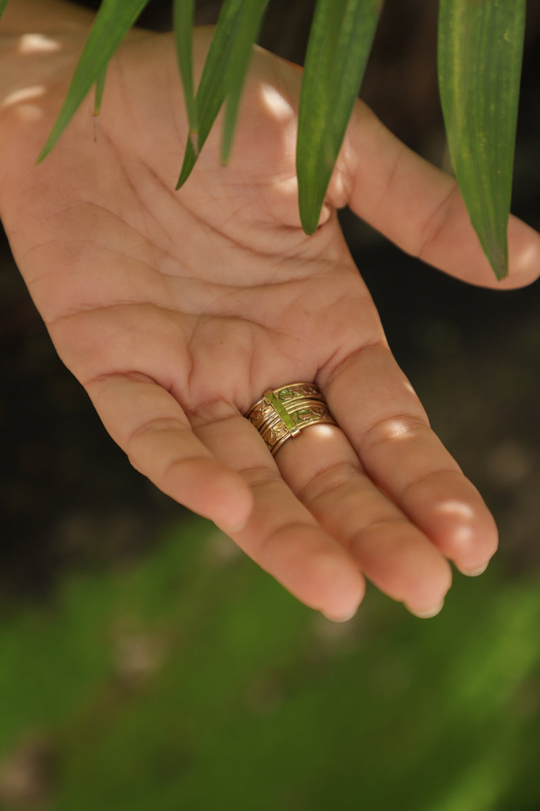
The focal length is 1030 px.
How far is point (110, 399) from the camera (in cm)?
25.8
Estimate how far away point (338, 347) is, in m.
0.291
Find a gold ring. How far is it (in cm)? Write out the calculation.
Pixel: (288, 413)
Endpoints: (255, 426), (324, 398)
Span in pixels = √((324 − 255)² + (426 − 398)²) = 74 px
Actual span ≈ 2.0 cm
Depth = focal length × actual span / span in pixels = 1030 × 2.0 / 74 = 27.8 cm
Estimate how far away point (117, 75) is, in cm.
30.3
